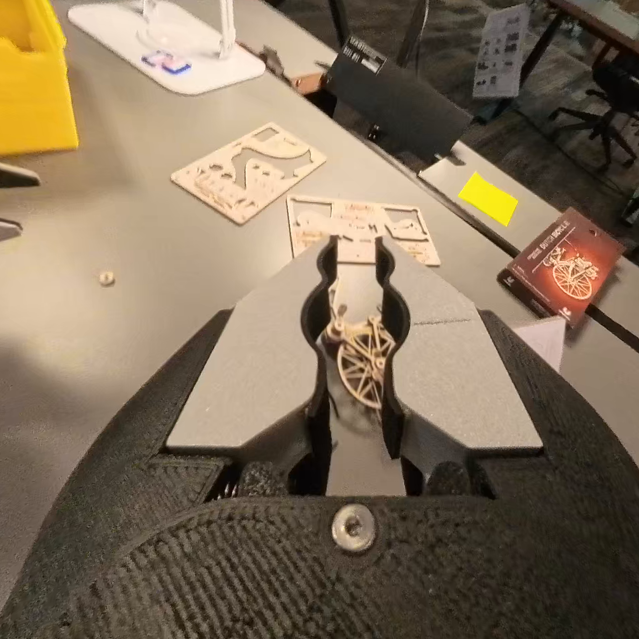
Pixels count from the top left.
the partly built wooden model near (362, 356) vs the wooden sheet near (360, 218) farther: The wooden sheet.
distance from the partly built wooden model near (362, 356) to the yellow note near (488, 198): 34.6 cm.
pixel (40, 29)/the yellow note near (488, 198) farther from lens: The yellow note near (488, 198).
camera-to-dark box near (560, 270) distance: 40.7 cm.
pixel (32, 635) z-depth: 5.4 cm.
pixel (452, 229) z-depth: 43.3 cm.
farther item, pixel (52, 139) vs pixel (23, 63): Pixel (52, 139).
